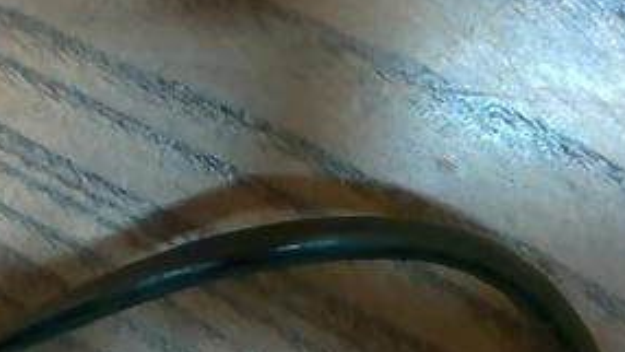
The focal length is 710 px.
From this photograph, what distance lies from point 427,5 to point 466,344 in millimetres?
46

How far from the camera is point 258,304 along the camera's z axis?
0.101 metres

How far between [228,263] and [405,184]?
1.04 inches

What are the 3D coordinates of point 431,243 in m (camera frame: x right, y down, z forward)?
(0.016, 0.009, 0.099)

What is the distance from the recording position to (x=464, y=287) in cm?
10.1

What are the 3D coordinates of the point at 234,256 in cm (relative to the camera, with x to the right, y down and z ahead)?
(-1.1, 1.1, 9.8)

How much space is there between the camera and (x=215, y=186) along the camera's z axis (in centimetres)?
9.9

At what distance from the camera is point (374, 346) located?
10.2 cm

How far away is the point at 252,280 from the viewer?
10.1cm

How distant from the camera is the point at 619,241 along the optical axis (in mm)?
101

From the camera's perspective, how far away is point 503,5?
0.318 feet

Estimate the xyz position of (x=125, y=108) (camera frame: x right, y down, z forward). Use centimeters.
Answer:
(-2.6, -1.0, 9.8)

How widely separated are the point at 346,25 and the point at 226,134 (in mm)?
22

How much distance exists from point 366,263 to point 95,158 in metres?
0.041

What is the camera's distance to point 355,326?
0.102 m

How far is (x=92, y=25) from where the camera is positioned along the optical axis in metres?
0.096

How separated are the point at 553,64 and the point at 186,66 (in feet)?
0.158

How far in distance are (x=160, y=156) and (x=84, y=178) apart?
12mm
